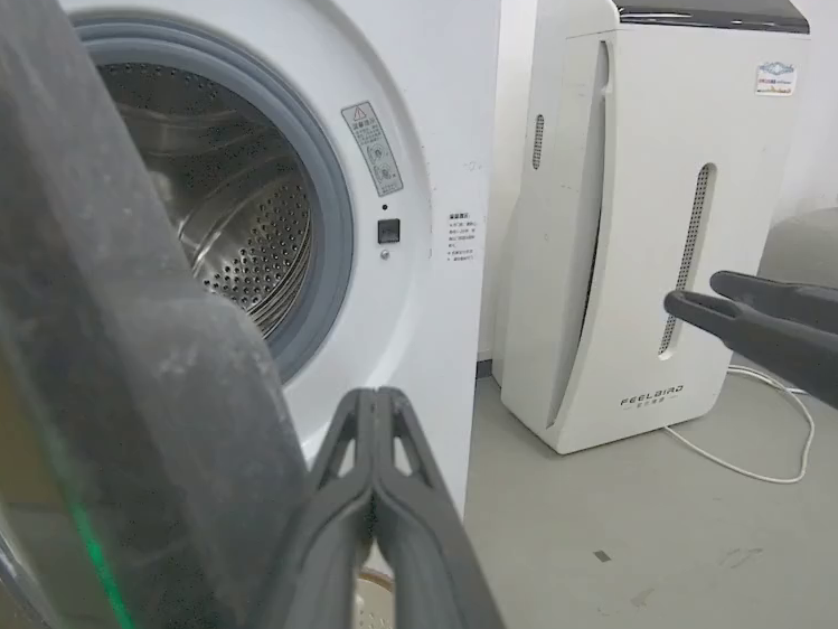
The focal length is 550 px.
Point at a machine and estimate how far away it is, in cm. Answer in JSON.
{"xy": [671, 63], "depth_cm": 69.9}
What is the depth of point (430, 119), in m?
0.461
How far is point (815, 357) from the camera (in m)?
0.180
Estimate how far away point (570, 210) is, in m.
0.833
